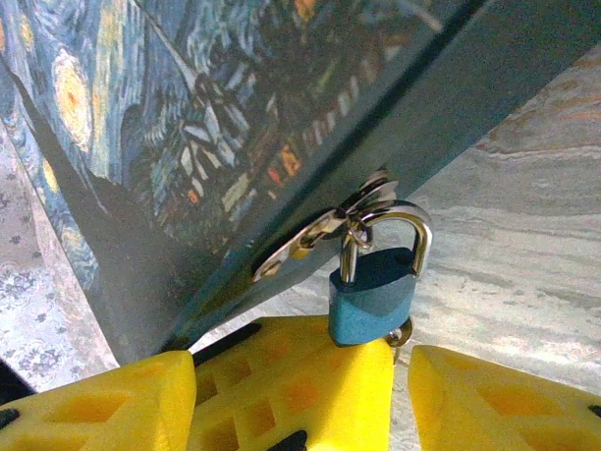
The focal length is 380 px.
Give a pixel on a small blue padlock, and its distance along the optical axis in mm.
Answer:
[370, 296], 97 mm

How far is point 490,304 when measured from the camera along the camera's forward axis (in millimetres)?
112

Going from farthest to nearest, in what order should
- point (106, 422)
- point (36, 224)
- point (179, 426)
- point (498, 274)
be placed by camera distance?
point (36, 224)
point (498, 274)
point (179, 426)
point (106, 422)

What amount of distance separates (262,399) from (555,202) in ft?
0.30

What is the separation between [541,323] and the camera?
0.339ft

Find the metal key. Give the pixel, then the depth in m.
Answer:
[403, 332], 0.121 m

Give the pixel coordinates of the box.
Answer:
(179, 134)

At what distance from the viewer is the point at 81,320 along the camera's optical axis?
439 mm

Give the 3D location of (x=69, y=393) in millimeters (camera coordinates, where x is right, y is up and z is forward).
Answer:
(-43, -31, 71)

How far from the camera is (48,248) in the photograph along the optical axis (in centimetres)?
45.8

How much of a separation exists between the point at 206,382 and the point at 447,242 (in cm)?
8.4

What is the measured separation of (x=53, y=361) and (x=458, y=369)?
0.63 m

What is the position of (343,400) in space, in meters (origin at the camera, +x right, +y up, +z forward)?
(0.011, -0.045, 0.100)

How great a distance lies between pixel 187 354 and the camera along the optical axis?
90mm

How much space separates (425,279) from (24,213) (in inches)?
23.88

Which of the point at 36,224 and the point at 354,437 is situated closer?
the point at 354,437

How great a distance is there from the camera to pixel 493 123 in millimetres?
95

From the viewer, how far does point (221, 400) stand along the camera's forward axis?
109mm

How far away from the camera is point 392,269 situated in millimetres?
99
